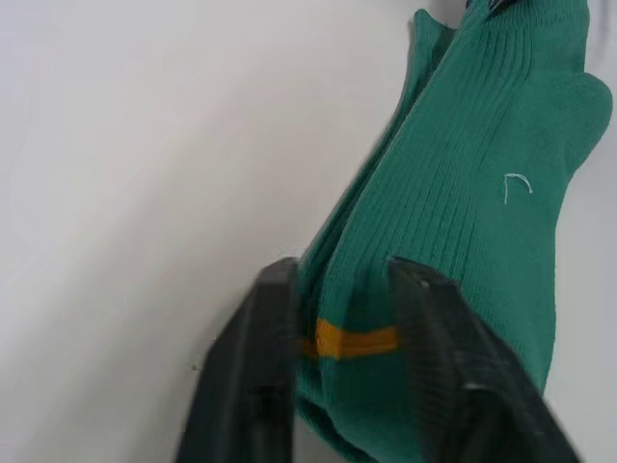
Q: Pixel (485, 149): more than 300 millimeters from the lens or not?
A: no
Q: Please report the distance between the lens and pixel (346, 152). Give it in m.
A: The camera is 0.143 meters from pixel (346, 152).
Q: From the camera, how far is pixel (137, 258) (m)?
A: Depth: 0.106 meters.
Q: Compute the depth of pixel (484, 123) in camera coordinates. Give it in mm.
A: 142 millimeters from the camera.
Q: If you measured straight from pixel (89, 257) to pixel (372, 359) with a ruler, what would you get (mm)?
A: I get 80 millimeters.
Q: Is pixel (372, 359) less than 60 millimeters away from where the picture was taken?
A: no
